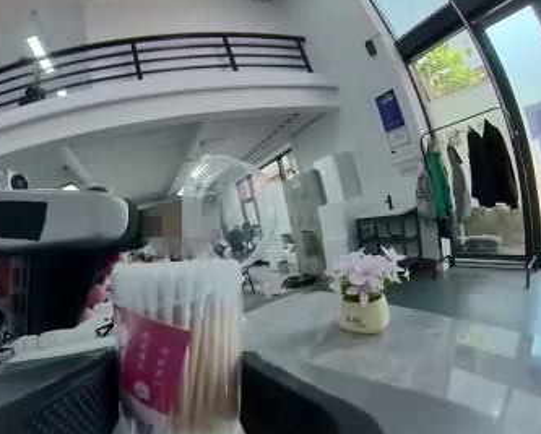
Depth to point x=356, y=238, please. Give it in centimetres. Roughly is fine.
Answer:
Roughly 340 centimetres from the viewpoint.
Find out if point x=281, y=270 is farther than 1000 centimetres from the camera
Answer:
no
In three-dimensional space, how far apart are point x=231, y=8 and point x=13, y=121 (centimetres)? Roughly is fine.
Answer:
It comes to 347 centimetres.
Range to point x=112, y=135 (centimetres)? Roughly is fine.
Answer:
I'd estimate 230 centimetres.
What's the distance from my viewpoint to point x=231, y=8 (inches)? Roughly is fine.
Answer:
128 inches from the camera.
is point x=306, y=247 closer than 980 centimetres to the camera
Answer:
yes
